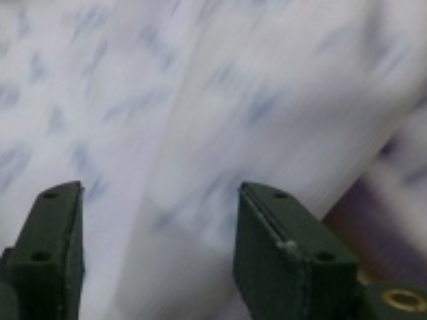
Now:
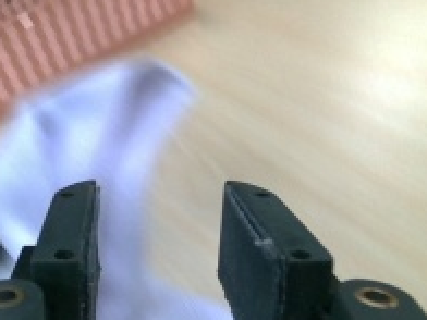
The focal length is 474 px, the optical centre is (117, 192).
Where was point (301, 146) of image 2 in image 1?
out of view
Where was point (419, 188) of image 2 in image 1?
out of view
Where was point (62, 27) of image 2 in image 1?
out of view
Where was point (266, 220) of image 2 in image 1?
on the gripper
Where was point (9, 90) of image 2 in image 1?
out of view
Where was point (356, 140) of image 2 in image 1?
out of view
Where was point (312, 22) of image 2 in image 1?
out of view
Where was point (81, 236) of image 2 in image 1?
on the gripper
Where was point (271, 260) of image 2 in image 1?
on the gripper
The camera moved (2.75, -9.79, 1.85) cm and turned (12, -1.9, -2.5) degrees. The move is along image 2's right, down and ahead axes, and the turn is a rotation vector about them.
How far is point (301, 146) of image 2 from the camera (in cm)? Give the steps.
Match in image 1: out of view, so can't triangulate
Depth ~ 29.2 cm
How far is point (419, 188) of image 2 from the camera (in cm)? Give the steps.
Match in image 1: out of view, so can't triangulate
Depth ~ 24.5 cm
